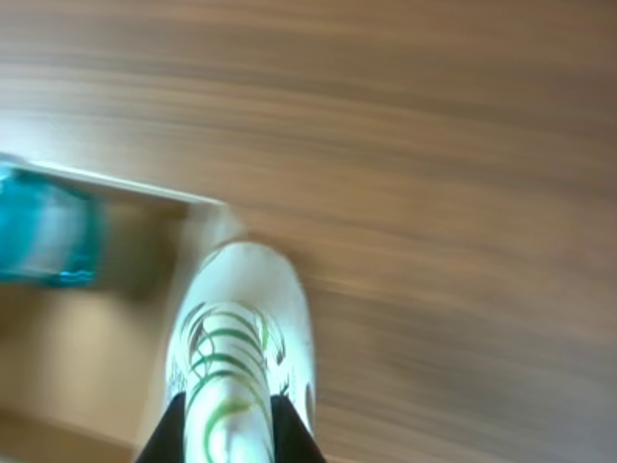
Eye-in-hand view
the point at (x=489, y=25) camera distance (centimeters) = 40.5
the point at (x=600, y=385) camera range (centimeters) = 37.3
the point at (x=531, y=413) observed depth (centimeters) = 37.0
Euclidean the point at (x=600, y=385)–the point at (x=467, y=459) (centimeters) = 10.3
